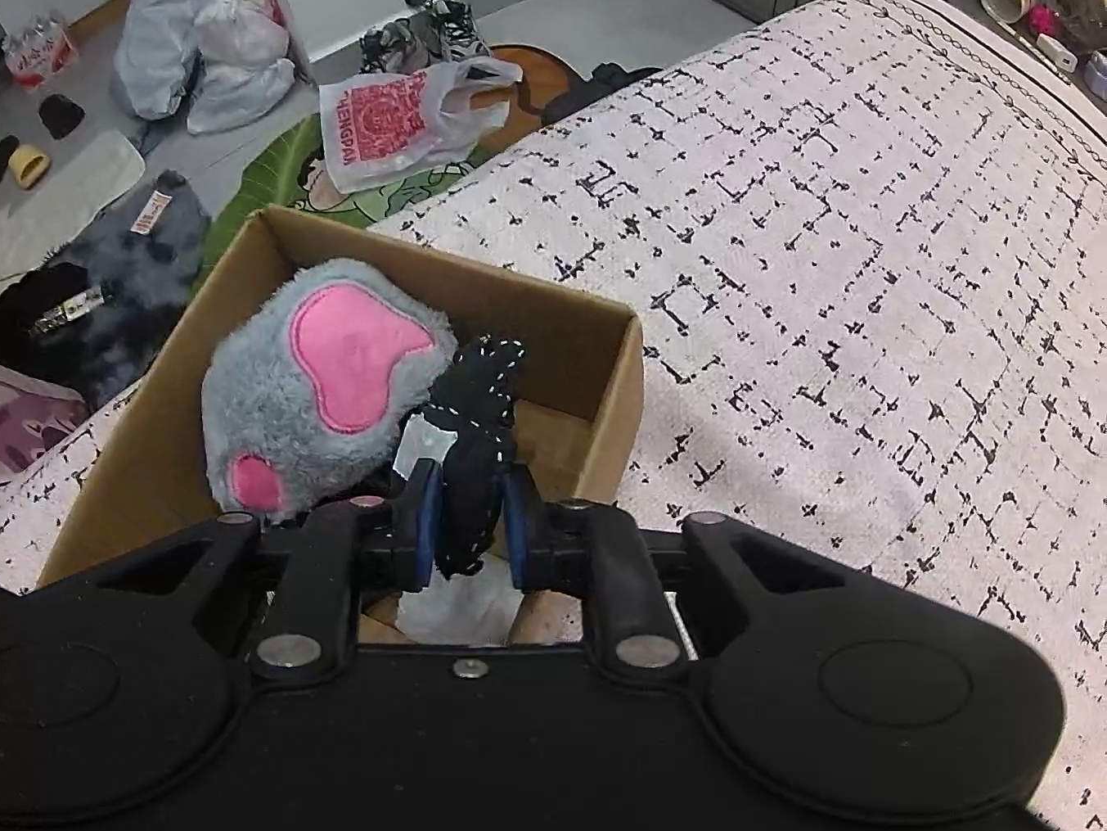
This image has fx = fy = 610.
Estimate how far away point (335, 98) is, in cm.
106.5
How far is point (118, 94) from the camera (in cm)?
123.1
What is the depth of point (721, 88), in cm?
36.0
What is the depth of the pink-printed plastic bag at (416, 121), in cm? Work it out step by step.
Physical size ≈ 33.1 cm
Endpoints: (323, 140), (508, 103)
Size in pixels = √((508 − 323)² + (140 − 103)²) = 189 px
Depth = focal length × physical size ÷ size in pixels = 610 × 33.1 ÷ 189 = 106.8 cm
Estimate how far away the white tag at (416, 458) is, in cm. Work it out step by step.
Physical size ≈ 1.6 cm
Endpoints: (406, 478), (434, 425)
Size in pixels = √((434 − 406)² + (478 − 425)²) = 60 px
Depth = focal length × physical size ÷ size in pixels = 610 × 1.6 ÷ 60 = 16.3 cm
